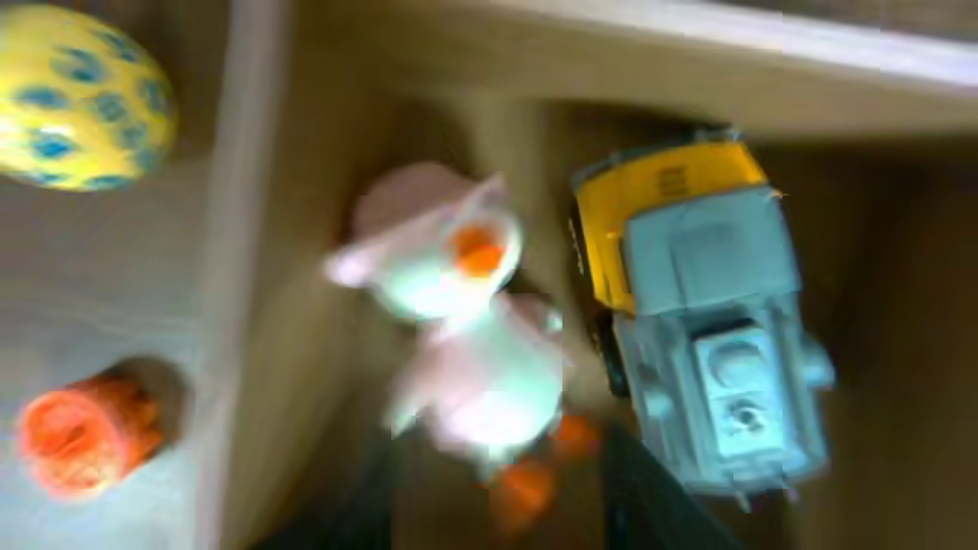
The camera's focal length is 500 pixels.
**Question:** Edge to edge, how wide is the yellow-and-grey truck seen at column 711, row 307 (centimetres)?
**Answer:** 6.3 centimetres.

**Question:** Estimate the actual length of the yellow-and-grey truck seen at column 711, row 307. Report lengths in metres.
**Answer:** 0.102 metres.

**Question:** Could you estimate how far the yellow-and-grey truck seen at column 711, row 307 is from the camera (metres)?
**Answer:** 0.126 metres.

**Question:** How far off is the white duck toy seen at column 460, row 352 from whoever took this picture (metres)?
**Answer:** 0.162 metres.

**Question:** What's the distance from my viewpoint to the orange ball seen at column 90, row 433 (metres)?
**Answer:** 0.218 metres.

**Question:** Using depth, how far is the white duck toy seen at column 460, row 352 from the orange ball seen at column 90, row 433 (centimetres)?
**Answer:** 18.2 centimetres.

